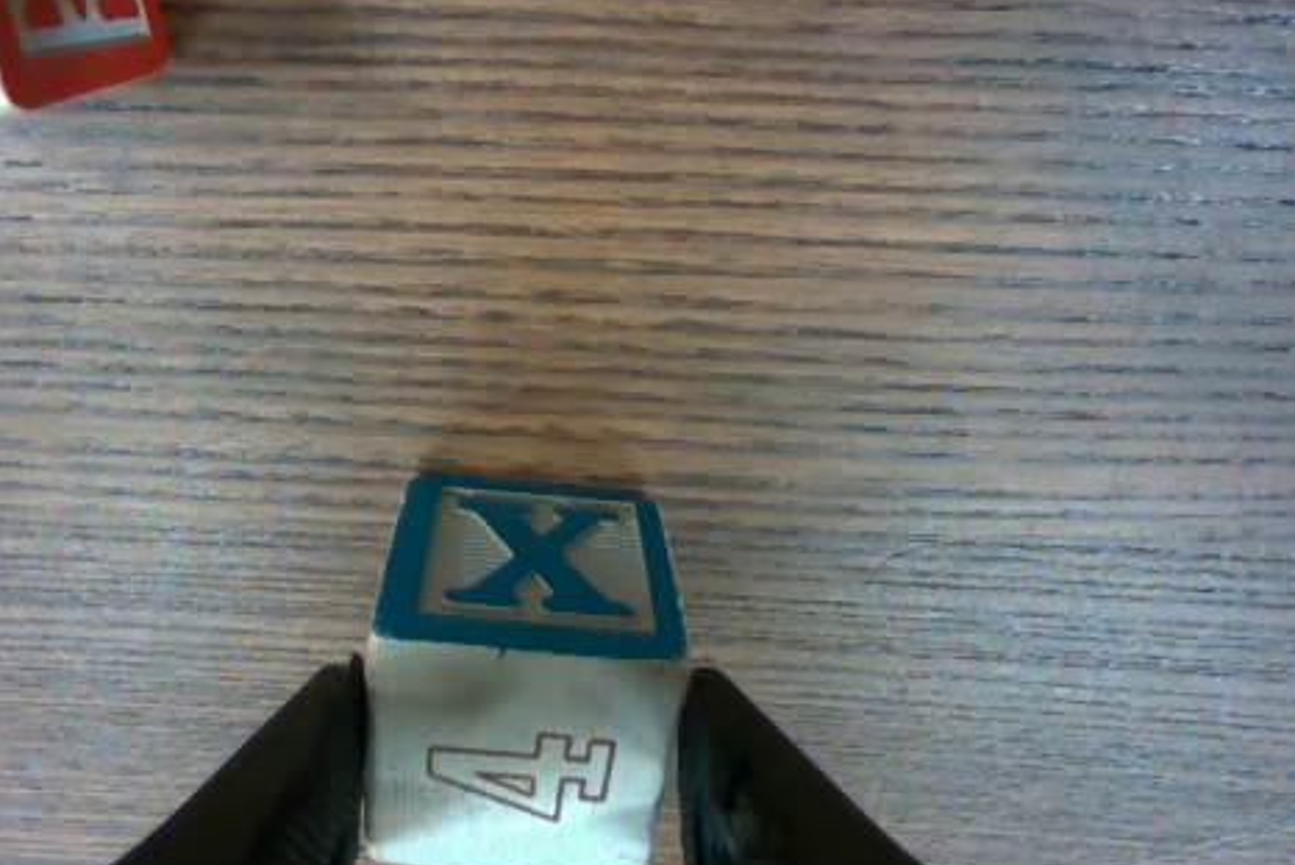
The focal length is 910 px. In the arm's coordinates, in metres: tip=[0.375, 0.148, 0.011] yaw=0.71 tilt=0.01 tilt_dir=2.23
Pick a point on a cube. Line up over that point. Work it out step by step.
Cube: at (526, 632)
Where the gripper would land: (520, 710)
Offset right in the picture ≈ 0.000 m
Offset up in the picture ≈ 0.013 m
Picture right, in the arm's axes = (cos(yaw), sin(yaw)) = (cos(0.71), sin(0.71)) = (0.758, 0.652)
Picture up, in the arm's axes = (-sin(yaw), cos(yaw)) = (-0.652, 0.758)
Move = offset right · picture right + offset up · picture up = 0.000 · (0.758, 0.652) + 0.013 · (-0.652, 0.758) = (-0.008, 0.010) m
New position = tip + move = (0.375, 0.148) + (-0.008, 0.010) = (0.367, 0.158) m
Distance to move = √((-0.008)² + 0.010²) = 0.013 m
Lined up before moving (within 0.02 m)? 0.013 < 0.02, so yes
